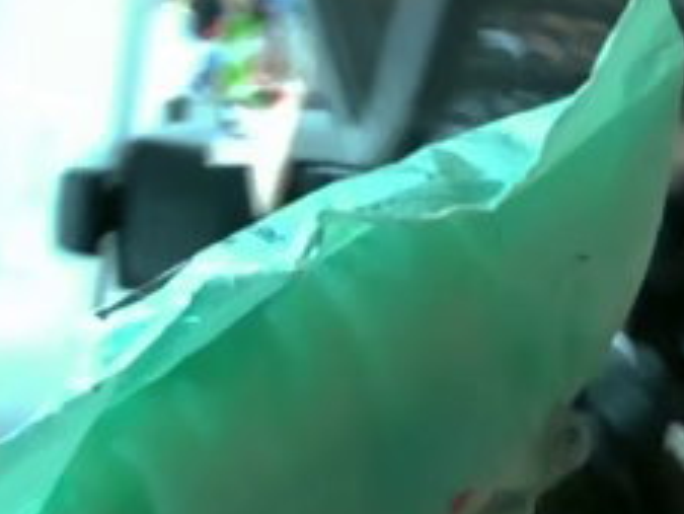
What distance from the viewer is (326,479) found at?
84 millimetres

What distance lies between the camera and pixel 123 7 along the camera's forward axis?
10.642 feet

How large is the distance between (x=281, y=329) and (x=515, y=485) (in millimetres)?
28

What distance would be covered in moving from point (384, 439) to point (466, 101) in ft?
1.17

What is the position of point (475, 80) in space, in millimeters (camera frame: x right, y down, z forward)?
(58, -76, 423)

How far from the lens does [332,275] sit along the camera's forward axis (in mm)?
88

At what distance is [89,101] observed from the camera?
3.38 metres

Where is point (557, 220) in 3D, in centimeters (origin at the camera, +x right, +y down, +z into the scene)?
(2.2, -0.4, 9.9)

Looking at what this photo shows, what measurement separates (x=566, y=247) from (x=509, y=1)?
1.049 feet

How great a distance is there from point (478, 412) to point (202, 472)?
0.03 meters

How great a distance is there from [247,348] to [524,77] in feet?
1.20

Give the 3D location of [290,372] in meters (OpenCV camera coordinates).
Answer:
(-0.004, 0.010, 0.085)

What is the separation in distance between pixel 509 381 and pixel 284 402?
0.02 m

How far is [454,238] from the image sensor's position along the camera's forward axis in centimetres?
9.3

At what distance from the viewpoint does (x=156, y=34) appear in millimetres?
3300

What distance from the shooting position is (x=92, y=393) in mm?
80

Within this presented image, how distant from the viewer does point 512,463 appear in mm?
93

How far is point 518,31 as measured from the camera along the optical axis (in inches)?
16.20
